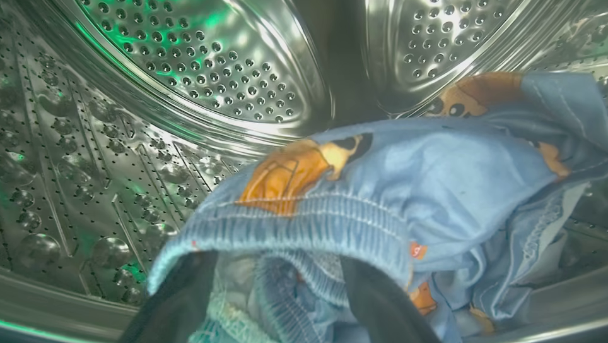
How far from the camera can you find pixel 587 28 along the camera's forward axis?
0.789 ft

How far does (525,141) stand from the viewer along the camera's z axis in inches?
4.91

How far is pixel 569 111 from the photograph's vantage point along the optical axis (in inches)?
4.60

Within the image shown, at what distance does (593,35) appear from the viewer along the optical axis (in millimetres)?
238

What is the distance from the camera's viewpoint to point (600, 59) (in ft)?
0.765

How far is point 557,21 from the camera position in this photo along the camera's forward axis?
254 millimetres

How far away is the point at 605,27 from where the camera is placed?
0.232 meters

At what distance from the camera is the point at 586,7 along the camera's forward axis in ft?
0.785
